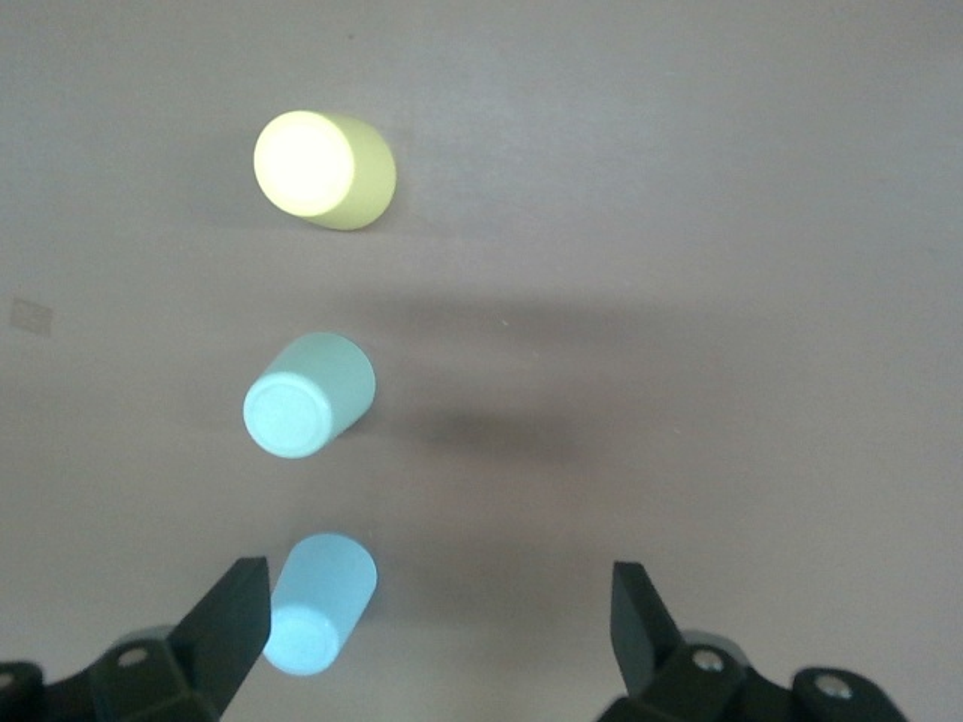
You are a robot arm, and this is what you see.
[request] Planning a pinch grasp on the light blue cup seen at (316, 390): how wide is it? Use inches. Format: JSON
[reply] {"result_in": 2.4}
